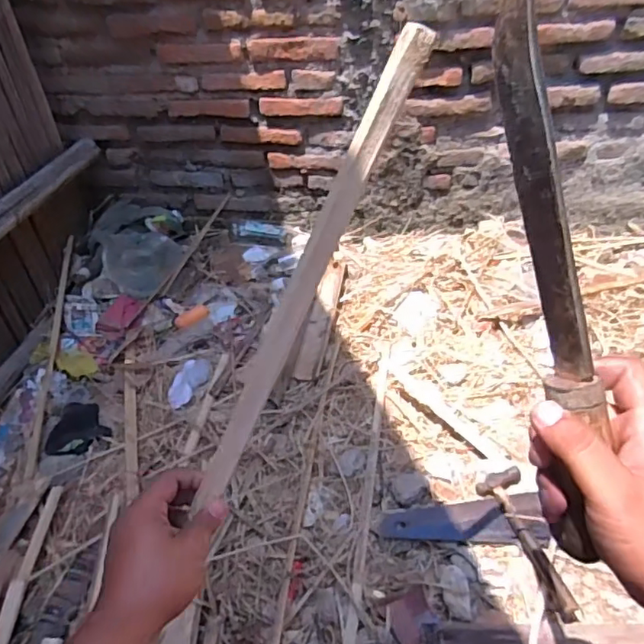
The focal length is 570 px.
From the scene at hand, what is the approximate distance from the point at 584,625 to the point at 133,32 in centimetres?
145.2

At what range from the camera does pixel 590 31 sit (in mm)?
1227

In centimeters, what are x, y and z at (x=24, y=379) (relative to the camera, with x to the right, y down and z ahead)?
(-62.6, 12.1, 119.4)

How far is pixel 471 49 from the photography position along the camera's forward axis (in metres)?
1.268

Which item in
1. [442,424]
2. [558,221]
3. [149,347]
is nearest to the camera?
[558,221]

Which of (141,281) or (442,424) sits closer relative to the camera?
(442,424)

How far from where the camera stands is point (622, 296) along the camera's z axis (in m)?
1.227

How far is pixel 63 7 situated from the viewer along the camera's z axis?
1319 millimetres

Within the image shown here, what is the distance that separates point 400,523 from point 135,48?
1.200 meters

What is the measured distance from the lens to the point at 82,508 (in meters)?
0.975

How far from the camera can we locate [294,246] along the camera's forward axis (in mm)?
1500

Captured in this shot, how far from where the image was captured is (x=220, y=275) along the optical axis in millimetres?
1421

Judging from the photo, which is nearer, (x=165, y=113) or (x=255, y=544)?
(x=255, y=544)

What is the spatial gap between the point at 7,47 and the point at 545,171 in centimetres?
128.5

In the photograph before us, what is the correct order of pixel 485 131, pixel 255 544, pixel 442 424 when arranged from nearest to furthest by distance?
pixel 255 544, pixel 442 424, pixel 485 131

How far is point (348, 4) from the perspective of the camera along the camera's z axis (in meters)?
1.214

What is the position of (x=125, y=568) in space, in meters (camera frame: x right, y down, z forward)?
(-0.143, 0.179, 0.413)

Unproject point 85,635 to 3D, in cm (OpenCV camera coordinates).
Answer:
(-15.4, 20.5, 37.2)

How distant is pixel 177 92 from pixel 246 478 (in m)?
0.953

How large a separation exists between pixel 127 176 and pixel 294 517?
1.051 metres

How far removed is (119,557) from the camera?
0.420 m

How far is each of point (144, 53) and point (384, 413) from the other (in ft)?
3.302

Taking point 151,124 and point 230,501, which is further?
point 151,124
